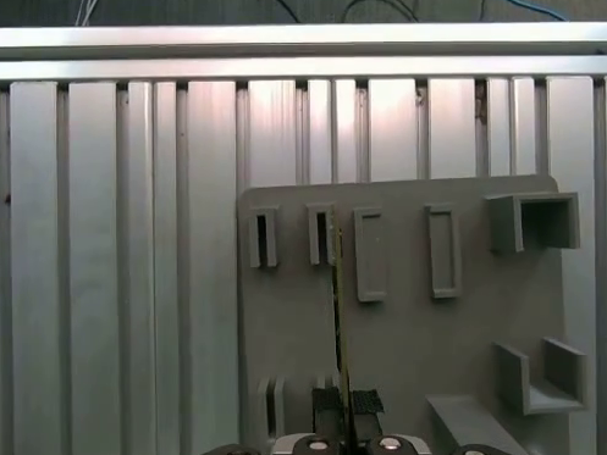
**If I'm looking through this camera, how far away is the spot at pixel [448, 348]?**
31.0 cm

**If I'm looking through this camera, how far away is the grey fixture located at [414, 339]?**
31.0 cm

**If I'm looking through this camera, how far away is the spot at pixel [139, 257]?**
32.1 cm

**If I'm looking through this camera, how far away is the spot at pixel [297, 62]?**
32.0 cm

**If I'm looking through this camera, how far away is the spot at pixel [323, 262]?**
29.7 cm

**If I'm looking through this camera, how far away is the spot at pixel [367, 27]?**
31.8 cm

